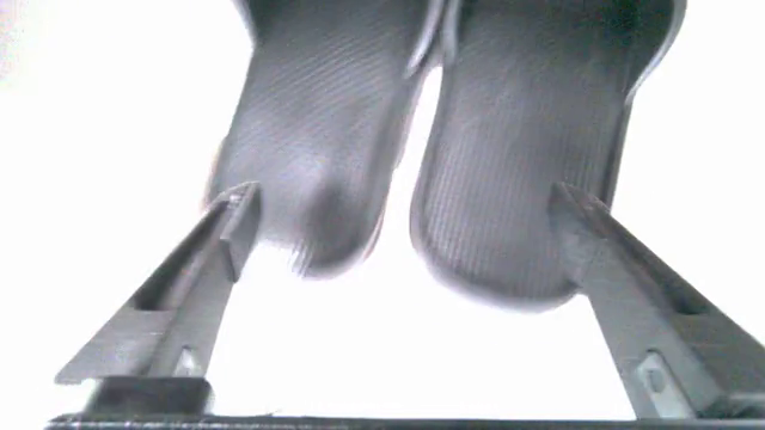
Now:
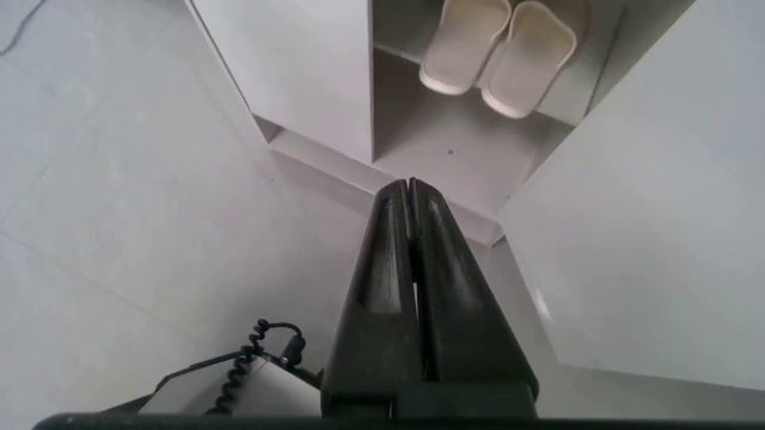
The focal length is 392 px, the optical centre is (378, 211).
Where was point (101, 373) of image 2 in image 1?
out of view
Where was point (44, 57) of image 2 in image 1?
out of view
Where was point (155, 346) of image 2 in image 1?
out of view
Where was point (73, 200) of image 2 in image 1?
out of view
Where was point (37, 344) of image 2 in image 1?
out of view
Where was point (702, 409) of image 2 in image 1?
out of view
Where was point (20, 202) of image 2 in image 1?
out of view
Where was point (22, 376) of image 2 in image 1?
out of view
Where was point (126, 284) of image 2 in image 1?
out of view
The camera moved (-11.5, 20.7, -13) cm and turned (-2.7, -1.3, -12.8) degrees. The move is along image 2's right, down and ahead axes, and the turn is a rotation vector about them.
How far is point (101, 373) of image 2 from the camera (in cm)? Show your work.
Same point in image 1: out of view, so can't triangulate
Depth by eye ≈ 79.7 cm
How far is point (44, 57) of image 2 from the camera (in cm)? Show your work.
Same point in image 1: out of view, so can't triangulate
Depth by eye ≈ 102.9 cm
